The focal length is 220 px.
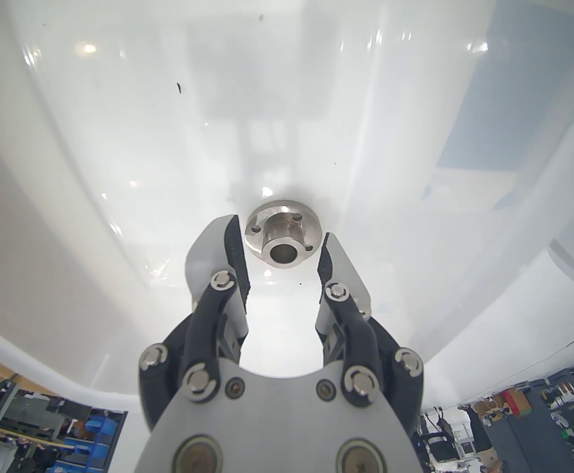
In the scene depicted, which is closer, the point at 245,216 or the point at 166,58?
the point at 166,58

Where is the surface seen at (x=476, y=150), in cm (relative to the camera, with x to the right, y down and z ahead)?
(12.4, -5.6, 12.7)

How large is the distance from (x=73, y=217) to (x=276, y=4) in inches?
7.34

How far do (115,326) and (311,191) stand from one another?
24.3cm

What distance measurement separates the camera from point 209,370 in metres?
0.060

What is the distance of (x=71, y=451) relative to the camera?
255.7 centimetres

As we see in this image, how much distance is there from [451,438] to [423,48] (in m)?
5.432

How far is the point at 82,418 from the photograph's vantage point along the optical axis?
2.528 m

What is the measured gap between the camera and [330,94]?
10.7 centimetres

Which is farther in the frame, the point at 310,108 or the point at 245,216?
the point at 245,216

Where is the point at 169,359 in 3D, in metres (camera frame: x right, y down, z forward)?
(-0.037, 0.040, 0.069)

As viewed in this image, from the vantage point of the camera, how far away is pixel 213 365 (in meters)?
0.062

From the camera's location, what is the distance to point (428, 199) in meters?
0.146

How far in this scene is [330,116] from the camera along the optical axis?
4.49 inches

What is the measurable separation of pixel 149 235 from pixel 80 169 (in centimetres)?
6.0

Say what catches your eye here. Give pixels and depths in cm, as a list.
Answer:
- flanged hub (283,244): 14.7 cm
- white tray (112,133): 11.7 cm

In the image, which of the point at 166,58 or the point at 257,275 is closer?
the point at 166,58

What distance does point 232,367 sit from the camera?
63mm
